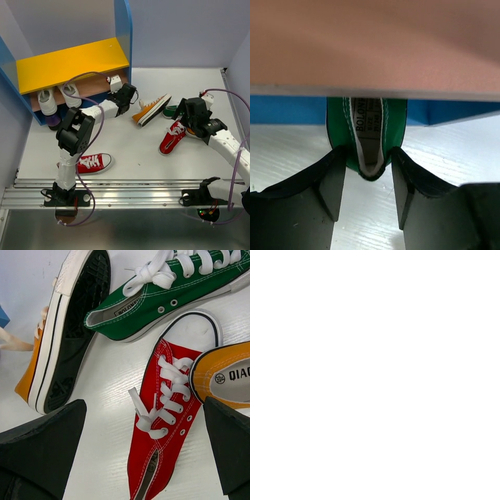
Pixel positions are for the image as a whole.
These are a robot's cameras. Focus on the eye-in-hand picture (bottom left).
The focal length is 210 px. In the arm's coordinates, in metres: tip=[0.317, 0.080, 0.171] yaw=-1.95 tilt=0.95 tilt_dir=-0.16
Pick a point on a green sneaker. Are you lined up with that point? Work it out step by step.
Green sneaker: at (156, 302)
Spot straight below the gripper: (168, 396)
Error right in the image ≈ -0.013 m
Error up in the image ≈ 0.108 m
Image right, in the arm's axes = (cos(yaw), sin(yaw)) = (cos(-1.95), sin(-1.95)) = (-0.370, -0.929)
Image up, in the arm's axes = (-sin(yaw), cos(yaw)) = (0.929, -0.370)
Move = error right * image right + error up * image up = -0.013 * (-0.370, -0.929) + 0.108 * (0.929, -0.370) = (0.105, -0.028) m
Target = tip + move = (0.317, 0.080) + (0.105, -0.028) = (0.422, 0.052) m
Distance to move = sqrt(0.105^2 + (-0.028)^2) = 0.109 m
Lined up (within 0.02 m)? 0.109 >= 0.02, so no
